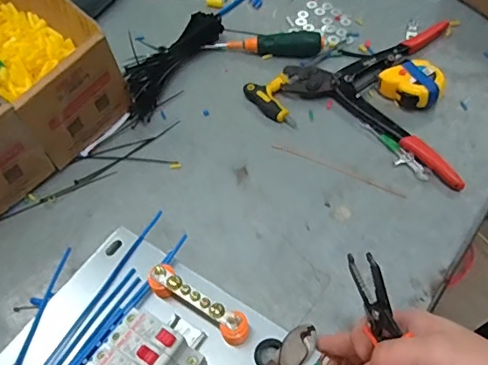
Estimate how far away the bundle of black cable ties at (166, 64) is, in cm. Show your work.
Opposite edges: (219, 15), (130, 117)
Physical size ~ 18.3 cm
Apparent size = sqrt((219 - 130)**2 + (117 - 15)**2) = 135 px
Focal length ~ 490 px
Depth = focal length * physical size / apparent size = 490 * 18.3 / 135 = 66.4 cm
